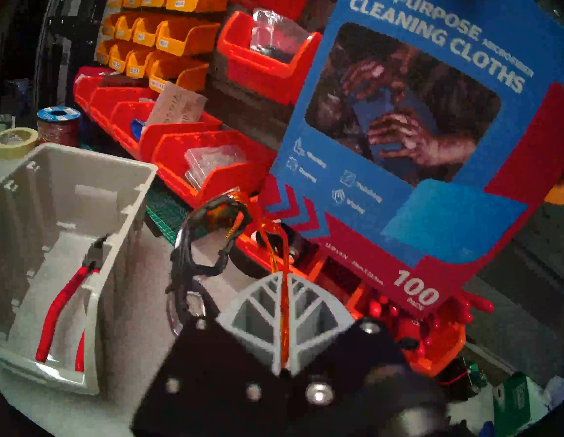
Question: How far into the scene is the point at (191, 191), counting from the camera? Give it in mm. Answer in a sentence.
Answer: The point at (191, 191) sits about 283 mm away.

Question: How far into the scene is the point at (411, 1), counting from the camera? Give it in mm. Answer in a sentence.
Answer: The point at (411, 1) sits about 110 mm away.

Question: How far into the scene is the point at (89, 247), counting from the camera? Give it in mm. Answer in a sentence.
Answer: The point at (89, 247) sits about 293 mm away.

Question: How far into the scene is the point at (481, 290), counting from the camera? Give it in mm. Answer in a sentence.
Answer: The point at (481, 290) sits about 279 mm away.

